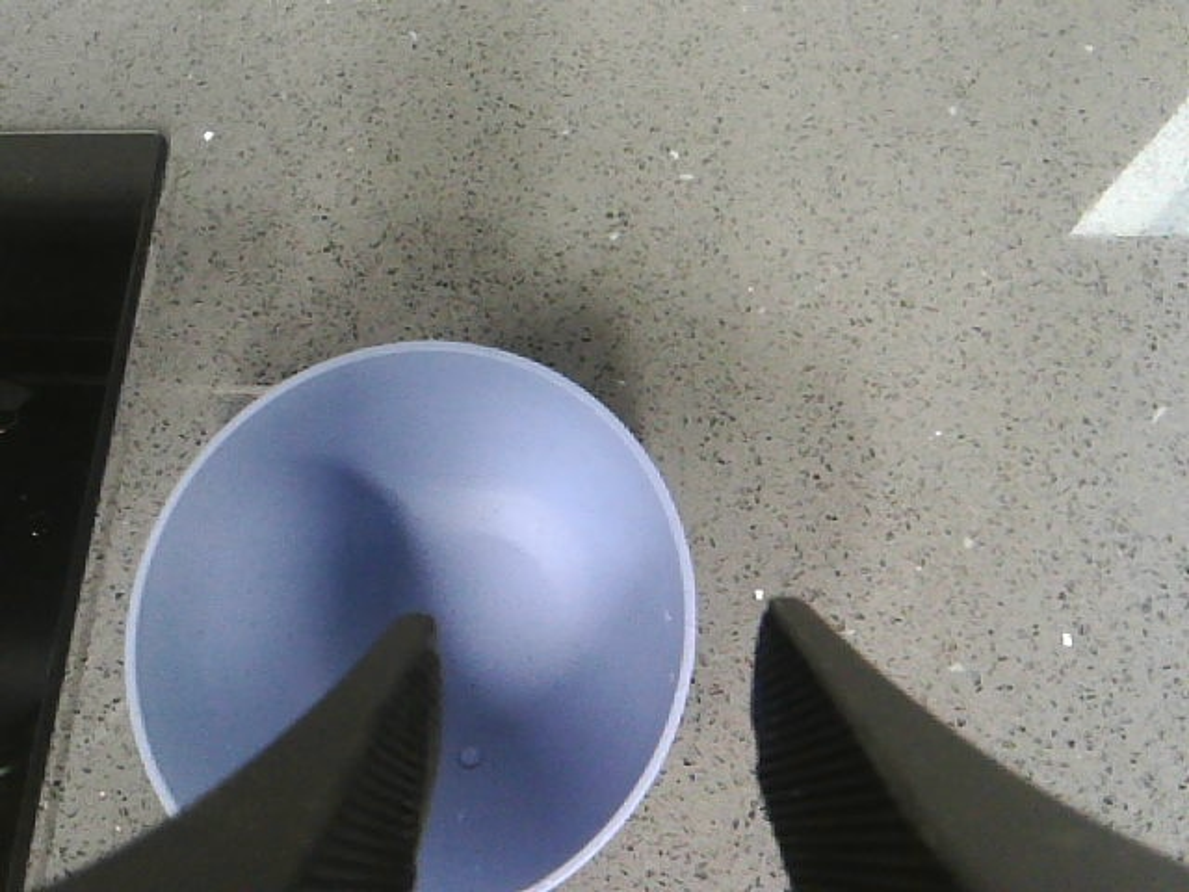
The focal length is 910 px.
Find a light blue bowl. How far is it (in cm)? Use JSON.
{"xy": [448, 482], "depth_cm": 29.7}
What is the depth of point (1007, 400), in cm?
31.5
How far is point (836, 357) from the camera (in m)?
0.323
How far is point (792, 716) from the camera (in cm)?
10.1
